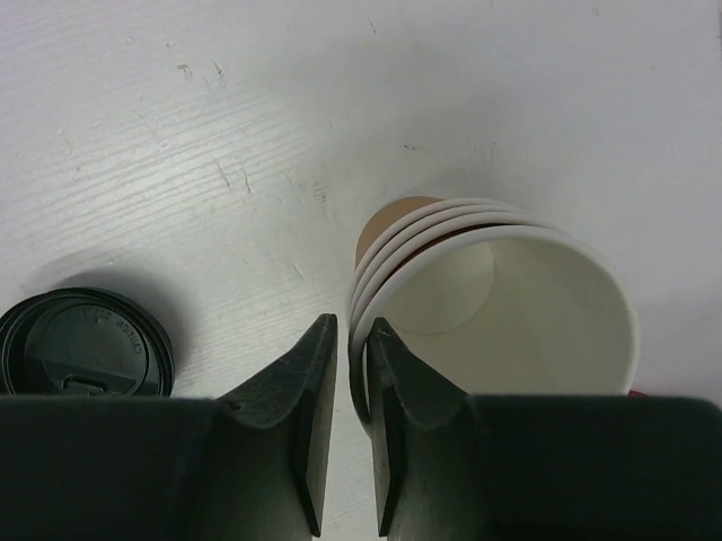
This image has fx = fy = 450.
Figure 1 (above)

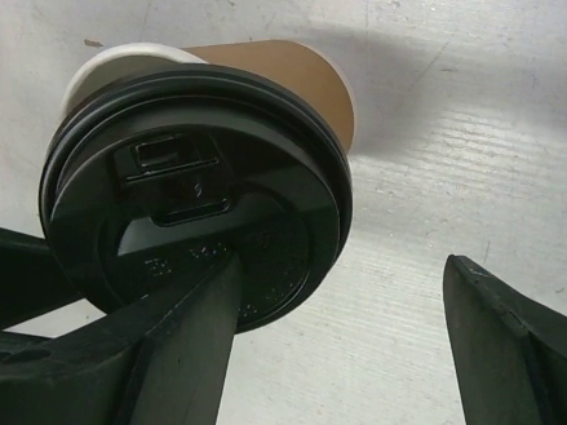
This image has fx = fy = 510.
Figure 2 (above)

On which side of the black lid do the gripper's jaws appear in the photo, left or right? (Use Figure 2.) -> right
